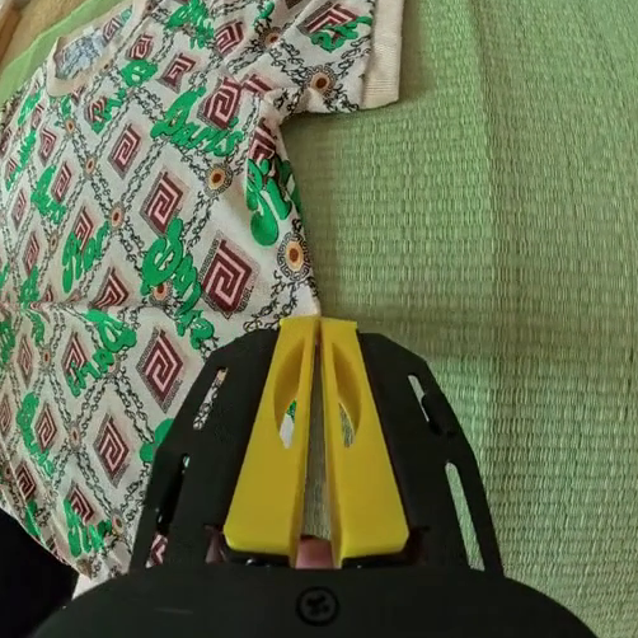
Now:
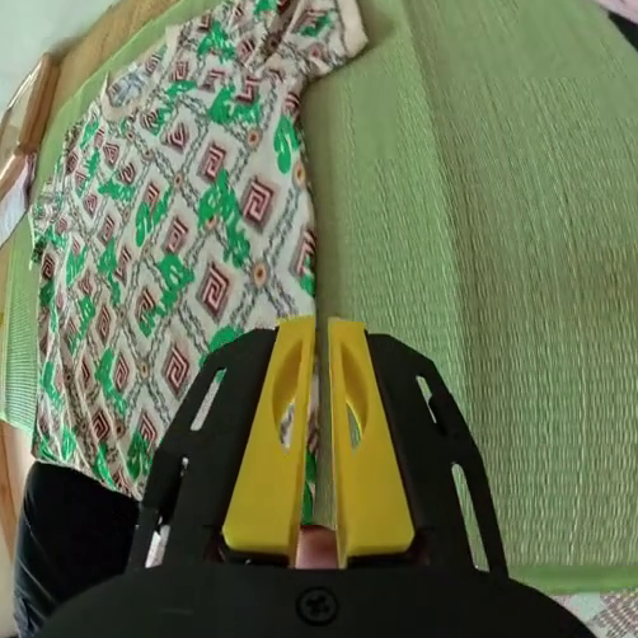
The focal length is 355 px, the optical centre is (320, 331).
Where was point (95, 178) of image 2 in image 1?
[26, 172]
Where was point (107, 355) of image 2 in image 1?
[30, 399]
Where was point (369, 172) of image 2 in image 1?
[377, 279]
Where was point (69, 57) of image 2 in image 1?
[32, 3]
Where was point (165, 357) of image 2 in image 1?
[99, 430]
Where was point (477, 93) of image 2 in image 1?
[542, 199]
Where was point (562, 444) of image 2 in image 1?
hidden
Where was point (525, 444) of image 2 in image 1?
hidden
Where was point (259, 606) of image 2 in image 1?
on the gripper
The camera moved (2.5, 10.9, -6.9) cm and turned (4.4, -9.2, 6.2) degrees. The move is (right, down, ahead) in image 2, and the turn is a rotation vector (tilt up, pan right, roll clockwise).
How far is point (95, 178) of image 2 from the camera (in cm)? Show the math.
In image 1: (26, 172)
Lens distortion: too large to triangulate
Depth: about 49.4 cm
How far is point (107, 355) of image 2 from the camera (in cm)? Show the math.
In image 1: (30, 399)
Lens distortion: too large to triangulate
Depth: about 43.0 cm
